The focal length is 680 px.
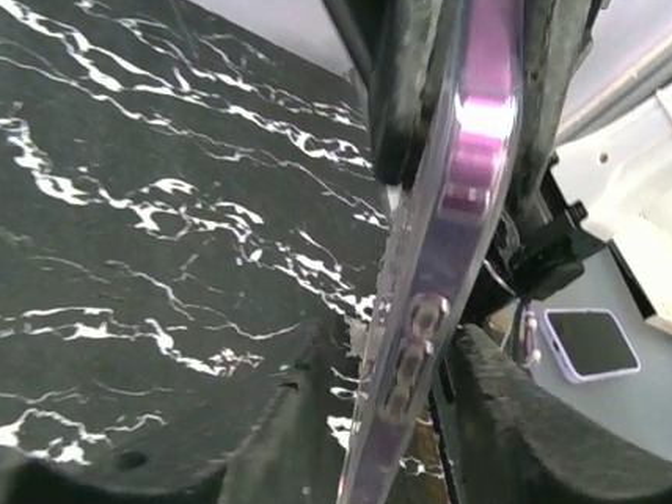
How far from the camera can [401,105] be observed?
3.56 inches

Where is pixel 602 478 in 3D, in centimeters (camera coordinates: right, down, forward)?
(2.6, 2.2, 6.4)

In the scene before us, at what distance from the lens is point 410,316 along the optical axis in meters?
0.104

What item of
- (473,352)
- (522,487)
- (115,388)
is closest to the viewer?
(522,487)

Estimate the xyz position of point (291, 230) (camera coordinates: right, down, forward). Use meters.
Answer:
(-0.031, -0.016, 0.506)

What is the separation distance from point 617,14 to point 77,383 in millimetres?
653

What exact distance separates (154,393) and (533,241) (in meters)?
0.269

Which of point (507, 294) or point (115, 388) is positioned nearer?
point (115, 388)

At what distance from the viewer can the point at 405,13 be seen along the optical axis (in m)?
0.091

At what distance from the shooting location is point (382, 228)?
22.69 inches

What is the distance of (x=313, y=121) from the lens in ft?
1.983

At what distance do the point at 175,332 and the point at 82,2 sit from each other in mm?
268

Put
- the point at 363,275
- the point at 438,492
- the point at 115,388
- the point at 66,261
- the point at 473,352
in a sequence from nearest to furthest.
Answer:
the point at 473,352
the point at 115,388
the point at 66,261
the point at 438,492
the point at 363,275

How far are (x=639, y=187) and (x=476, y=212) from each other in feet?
1.315

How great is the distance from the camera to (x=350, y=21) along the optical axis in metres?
0.134

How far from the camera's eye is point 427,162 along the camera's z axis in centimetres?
8.8

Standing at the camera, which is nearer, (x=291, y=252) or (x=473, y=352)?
(x=473, y=352)

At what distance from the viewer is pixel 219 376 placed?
396 millimetres

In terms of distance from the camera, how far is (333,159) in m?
0.591

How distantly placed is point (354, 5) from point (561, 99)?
0.061m

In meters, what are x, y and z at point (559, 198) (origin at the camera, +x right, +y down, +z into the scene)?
(0.160, -0.038, 0.471)

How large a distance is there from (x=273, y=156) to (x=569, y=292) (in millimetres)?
362

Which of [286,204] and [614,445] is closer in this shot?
[614,445]
